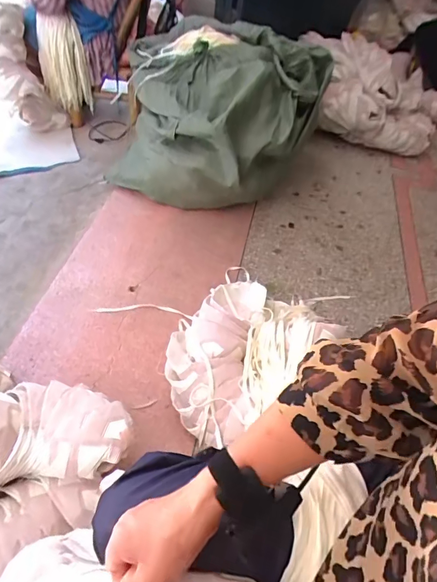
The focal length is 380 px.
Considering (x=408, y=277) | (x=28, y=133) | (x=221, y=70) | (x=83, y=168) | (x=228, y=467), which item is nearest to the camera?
(x=228, y=467)

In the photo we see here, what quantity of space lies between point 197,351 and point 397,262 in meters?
0.833

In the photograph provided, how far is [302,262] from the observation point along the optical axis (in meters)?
1.268

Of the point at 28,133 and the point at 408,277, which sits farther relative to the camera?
the point at 28,133

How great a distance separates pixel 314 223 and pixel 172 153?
57.6cm

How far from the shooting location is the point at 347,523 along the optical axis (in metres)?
0.362

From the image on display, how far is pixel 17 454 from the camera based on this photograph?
0.639m

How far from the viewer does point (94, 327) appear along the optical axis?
100.8 cm

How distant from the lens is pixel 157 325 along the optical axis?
101.9 cm

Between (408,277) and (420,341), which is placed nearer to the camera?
(420,341)

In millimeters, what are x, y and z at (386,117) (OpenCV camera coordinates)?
(759, -781, 1709)

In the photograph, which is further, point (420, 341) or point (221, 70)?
point (221, 70)

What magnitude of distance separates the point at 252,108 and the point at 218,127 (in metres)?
0.135

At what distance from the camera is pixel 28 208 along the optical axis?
1.341 metres

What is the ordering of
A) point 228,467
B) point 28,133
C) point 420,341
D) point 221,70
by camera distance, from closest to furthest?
1. point 420,341
2. point 228,467
3. point 221,70
4. point 28,133

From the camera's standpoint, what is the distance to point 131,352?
0.975 meters

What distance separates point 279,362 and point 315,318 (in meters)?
0.182

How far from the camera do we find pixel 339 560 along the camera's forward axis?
1.099 ft

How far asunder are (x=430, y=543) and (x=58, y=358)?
34.71 inches

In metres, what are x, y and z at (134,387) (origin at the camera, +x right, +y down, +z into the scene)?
(-0.201, 0.232, 0.925)

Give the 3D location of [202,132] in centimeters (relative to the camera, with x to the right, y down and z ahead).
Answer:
(-4.2, -42.7, 102.9)

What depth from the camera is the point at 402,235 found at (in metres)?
1.419

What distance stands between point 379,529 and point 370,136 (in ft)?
5.823
